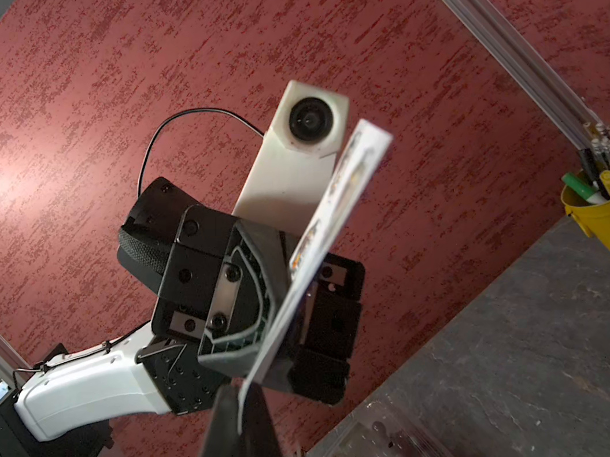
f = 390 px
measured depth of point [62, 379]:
32.8 centimeters
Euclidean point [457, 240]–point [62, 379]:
65.9 centimeters
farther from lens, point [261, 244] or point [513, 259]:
point [513, 259]
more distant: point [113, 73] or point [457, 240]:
point [457, 240]
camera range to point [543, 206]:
77.3 centimeters
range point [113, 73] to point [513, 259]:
78.6 centimeters
